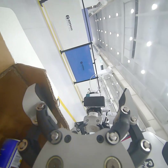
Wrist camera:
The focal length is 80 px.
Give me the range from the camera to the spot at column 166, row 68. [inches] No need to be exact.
130 in
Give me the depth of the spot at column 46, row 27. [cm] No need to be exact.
215 cm
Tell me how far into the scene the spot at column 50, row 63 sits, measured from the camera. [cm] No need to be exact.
200 cm
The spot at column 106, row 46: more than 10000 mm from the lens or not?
No
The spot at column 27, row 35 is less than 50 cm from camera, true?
No
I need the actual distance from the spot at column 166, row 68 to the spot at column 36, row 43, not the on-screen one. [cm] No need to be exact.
521 cm
